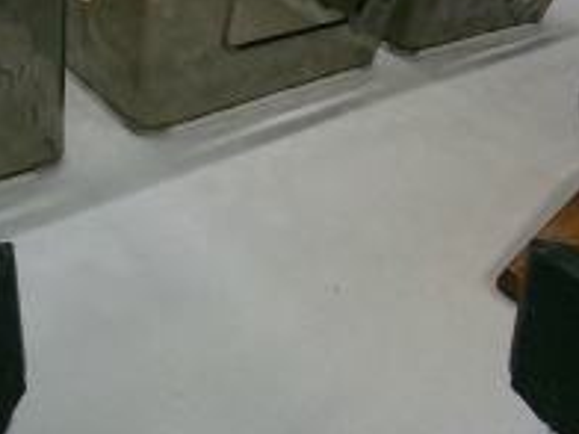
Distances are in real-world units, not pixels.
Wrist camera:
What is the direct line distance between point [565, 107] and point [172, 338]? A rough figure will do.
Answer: Roughly 27 cm.
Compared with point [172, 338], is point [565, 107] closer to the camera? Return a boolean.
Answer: False
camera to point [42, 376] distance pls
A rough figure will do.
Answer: Maybe 16 cm.
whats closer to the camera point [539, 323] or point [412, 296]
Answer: That's point [539, 323].
